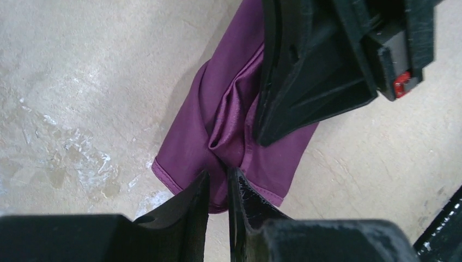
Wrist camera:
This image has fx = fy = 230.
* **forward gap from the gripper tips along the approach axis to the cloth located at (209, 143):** 2.7 cm
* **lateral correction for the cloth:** left by 1.0 cm
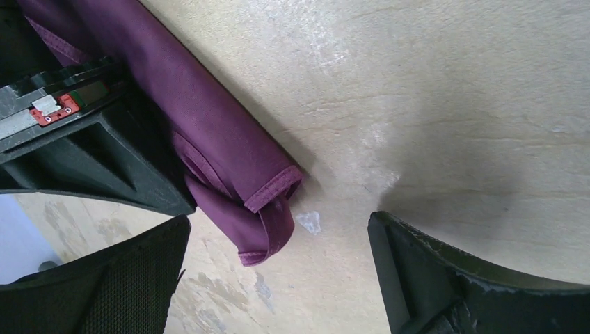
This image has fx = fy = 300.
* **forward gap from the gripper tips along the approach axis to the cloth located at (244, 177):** 1.9 cm
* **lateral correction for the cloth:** left by 2.0 cm
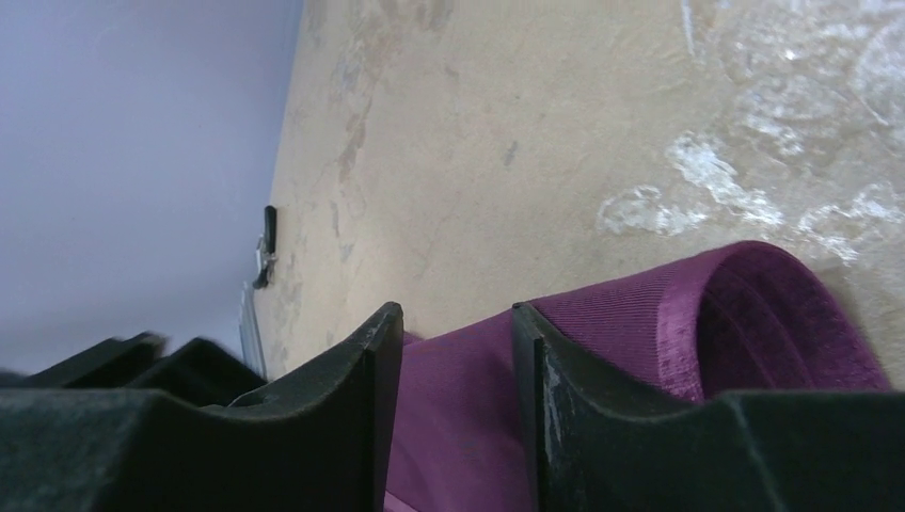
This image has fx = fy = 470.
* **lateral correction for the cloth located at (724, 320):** right by 5.4 cm
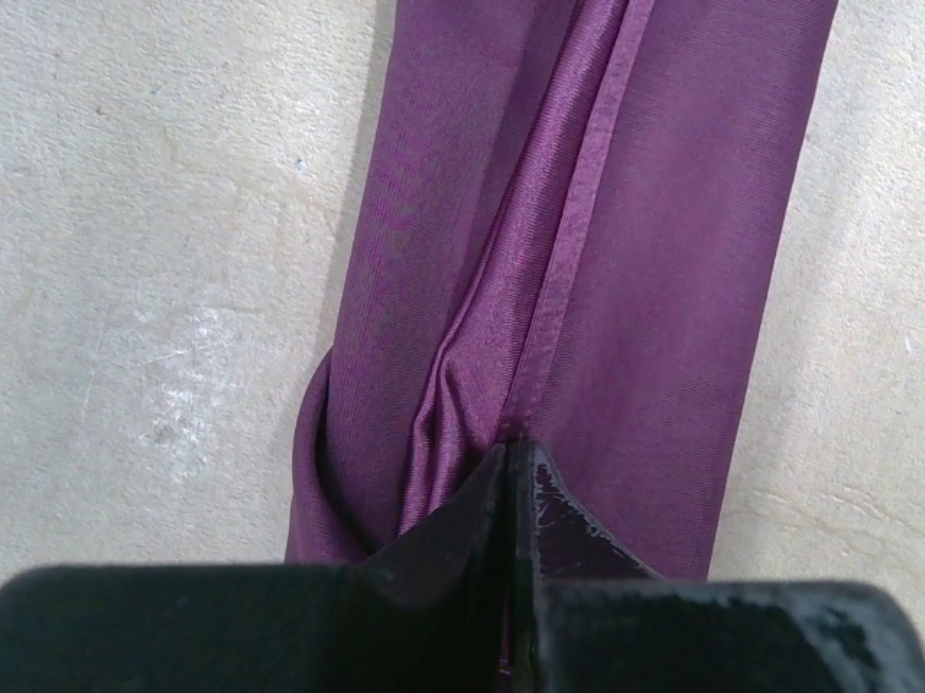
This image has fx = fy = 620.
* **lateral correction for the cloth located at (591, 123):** right by 1.7 cm
